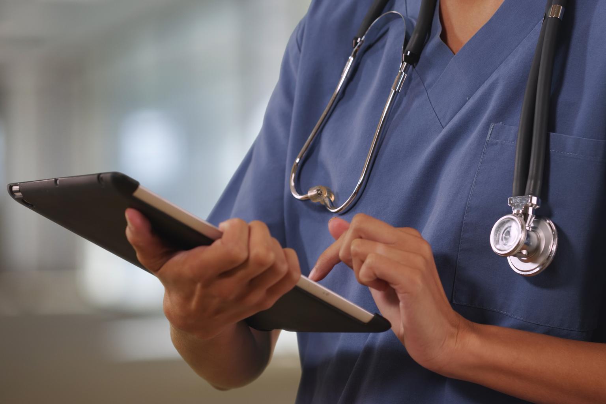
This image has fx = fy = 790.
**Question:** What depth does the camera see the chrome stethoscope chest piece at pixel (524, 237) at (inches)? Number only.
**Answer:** 20

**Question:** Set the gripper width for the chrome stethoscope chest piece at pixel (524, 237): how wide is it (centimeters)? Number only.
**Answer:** 5

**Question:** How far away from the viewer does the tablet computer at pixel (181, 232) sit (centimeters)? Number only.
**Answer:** 45

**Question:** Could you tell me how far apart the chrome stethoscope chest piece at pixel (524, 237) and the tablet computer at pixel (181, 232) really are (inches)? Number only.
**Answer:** 9

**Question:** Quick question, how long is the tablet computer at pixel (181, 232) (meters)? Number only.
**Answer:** 0.25

